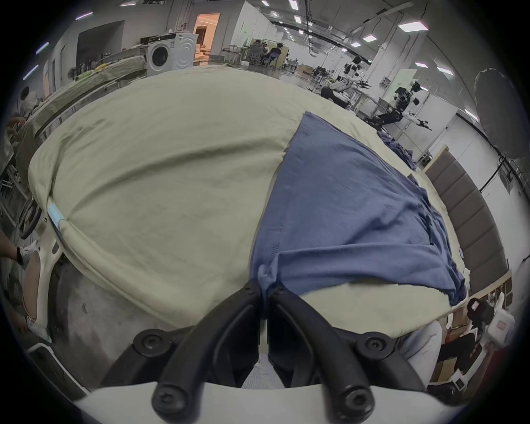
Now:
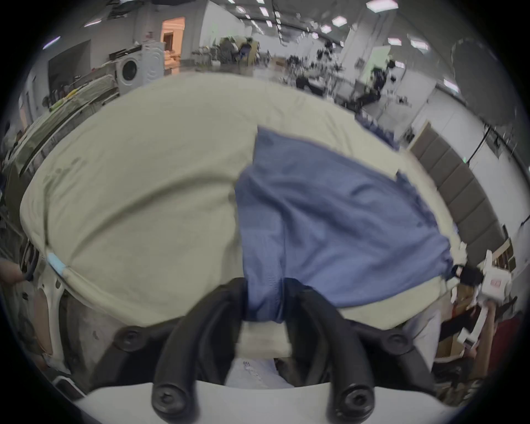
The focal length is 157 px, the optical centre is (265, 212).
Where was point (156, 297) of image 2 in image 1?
[165, 262]
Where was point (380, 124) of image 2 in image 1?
[400, 143]
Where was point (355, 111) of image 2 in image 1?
[376, 127]
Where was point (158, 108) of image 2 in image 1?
[191, 88]
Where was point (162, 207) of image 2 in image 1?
[189, 170]
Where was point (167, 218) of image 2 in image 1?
[194, 181]
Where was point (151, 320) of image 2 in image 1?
[152, 289]
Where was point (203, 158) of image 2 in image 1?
[237, 135]
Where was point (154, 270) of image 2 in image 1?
[169, 231]
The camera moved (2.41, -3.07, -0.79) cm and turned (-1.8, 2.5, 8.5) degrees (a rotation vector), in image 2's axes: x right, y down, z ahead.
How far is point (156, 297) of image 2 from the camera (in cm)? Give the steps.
Same point in image 1: (165, 262)
Lens distortion: too large to triangulate
Depth by eye ≈ 10.7 cm
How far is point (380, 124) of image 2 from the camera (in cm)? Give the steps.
Same point in image 1: (400, 143)
Lens distortion: too large to triangulate
Depth by eye ≈ 247.6 cm
